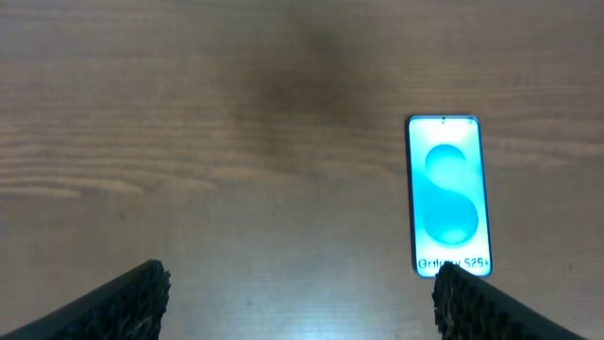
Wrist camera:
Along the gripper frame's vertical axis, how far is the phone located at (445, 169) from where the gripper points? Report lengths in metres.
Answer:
0.061 down
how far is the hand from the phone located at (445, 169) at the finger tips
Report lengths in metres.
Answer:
0.254
